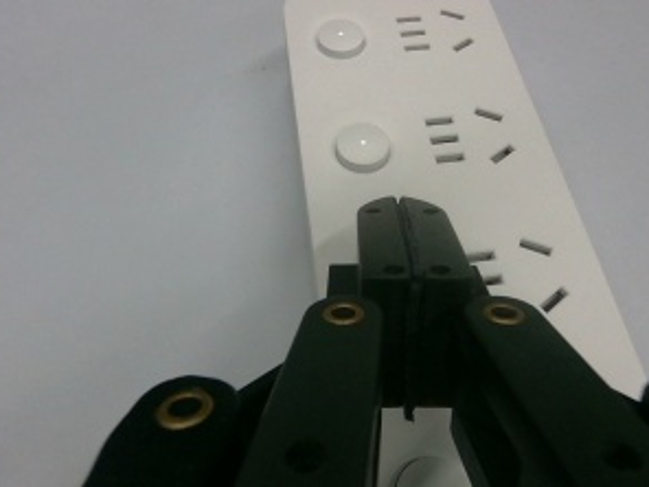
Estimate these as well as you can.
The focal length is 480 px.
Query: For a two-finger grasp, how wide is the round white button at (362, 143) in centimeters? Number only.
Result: 1.4
